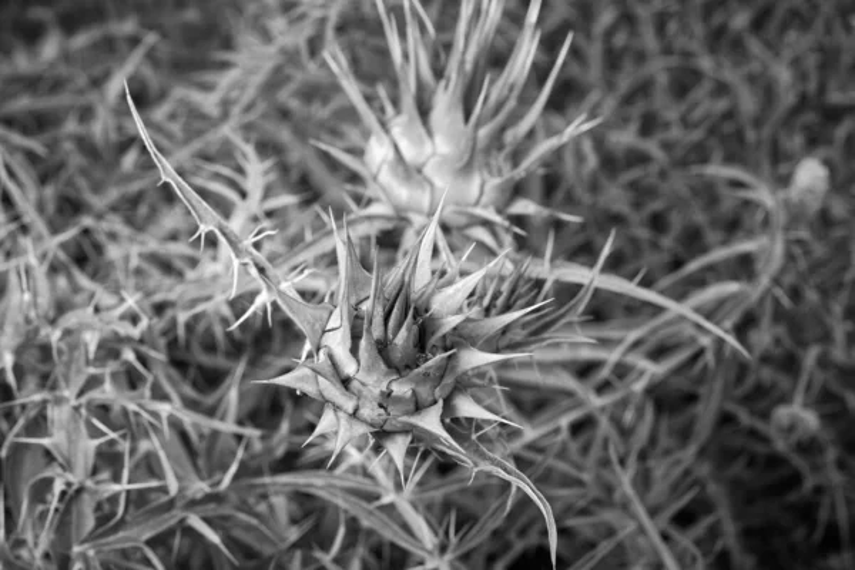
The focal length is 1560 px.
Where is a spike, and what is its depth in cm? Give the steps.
Position in the image: (426, 250)
Edges: (415, 294), (446, 188)
Size in pixels = sqrt((446 - 415)^2 + (294 - 188)^2) = 110 px
Physical size ≈ 2.8 cm
Depth = focal length * physical size / size in pixels = 1560 * 2.8 / 110 = 39.7 cm
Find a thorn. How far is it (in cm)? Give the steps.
Position in the image: (469, 409)
Edges: (445, 401), (520, 428)
Size in pixels = sqrt((520 - 445)^2 + (428 - 401)^2) = 80 px
Physical size ≈ 2.0 cm
Depth = focal length * physical size / size in pixels = 1560 * 2.0 / 80 = 39.0 cm
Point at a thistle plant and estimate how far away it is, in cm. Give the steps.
Position in the image: (384, 345)
Edges: (127, 97), (555, 525)
Size in pixels = sqrt((555 - 127)^2 + (525 - 97)^2) = 605 px
Physical size ≈ 14.8 cm
Depth = focal length * physical size / size in pixels = 1560 * 14.8 / 605 = 38.2 cm
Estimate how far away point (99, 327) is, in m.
0.49
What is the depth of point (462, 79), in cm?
44.4
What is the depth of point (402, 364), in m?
0.38
